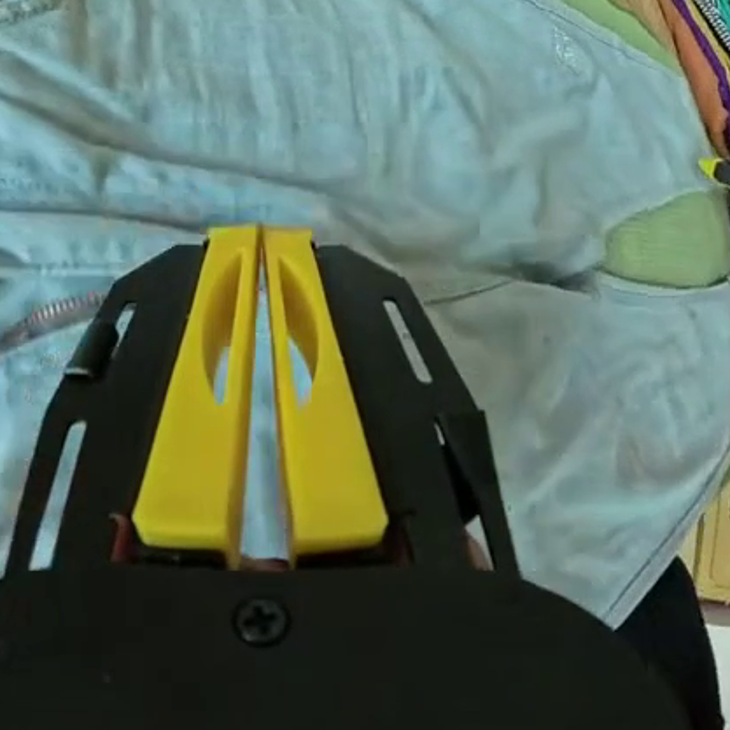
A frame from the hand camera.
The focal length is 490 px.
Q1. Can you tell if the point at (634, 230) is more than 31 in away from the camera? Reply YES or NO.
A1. NO

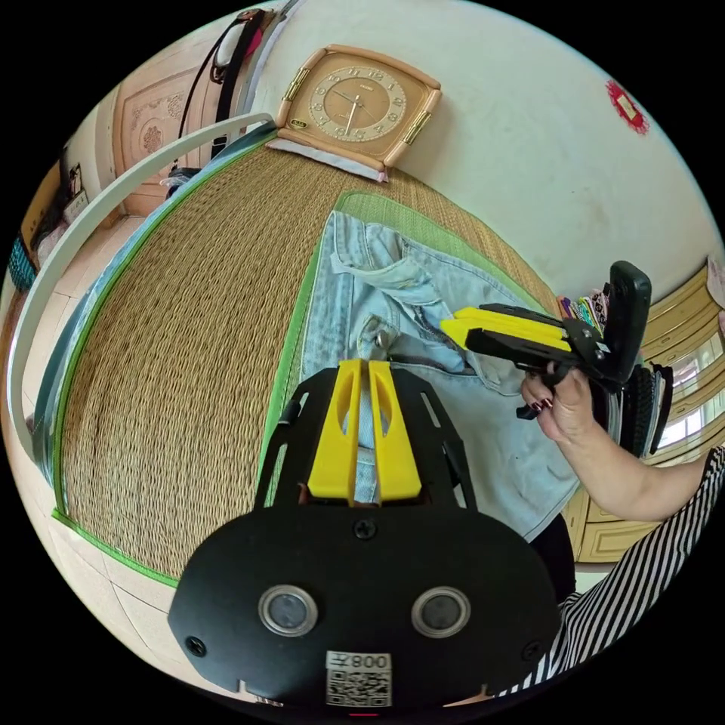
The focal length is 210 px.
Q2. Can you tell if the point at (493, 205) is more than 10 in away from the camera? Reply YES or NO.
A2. YES

